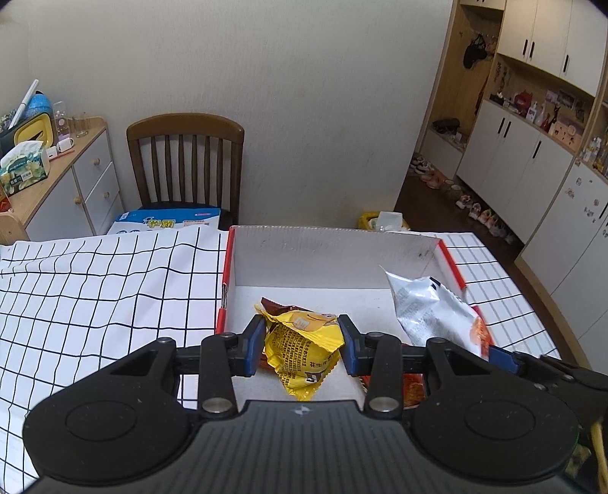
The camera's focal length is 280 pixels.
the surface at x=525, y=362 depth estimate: 5.6 inches
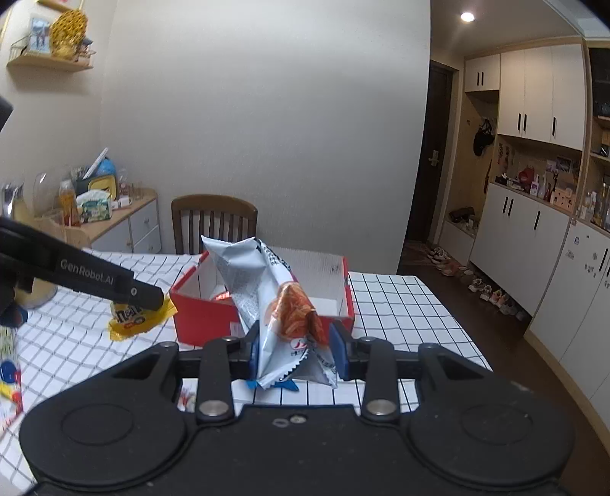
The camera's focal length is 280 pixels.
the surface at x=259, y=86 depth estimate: 41.7 inches
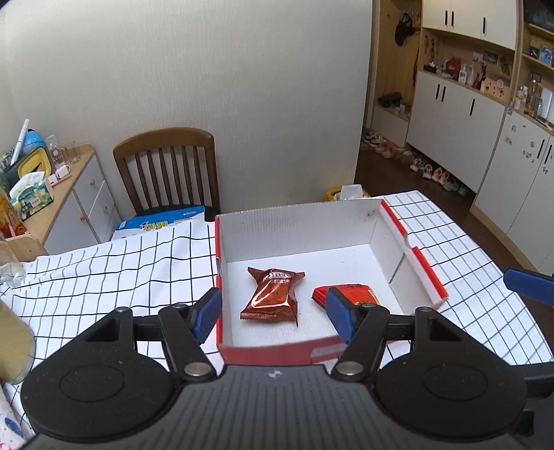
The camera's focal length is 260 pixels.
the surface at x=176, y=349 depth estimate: 2.7 inches
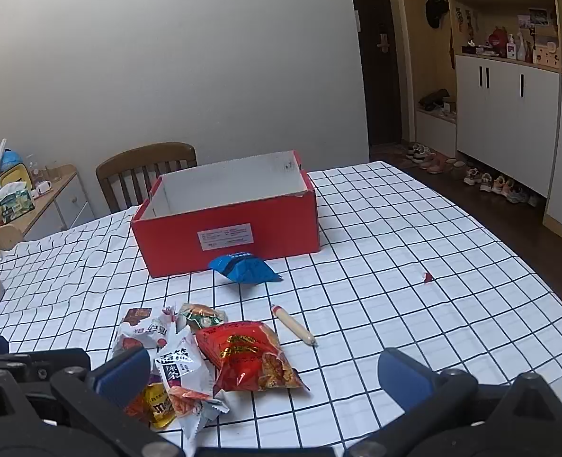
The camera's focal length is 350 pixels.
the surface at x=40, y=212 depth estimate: 35.7 inches
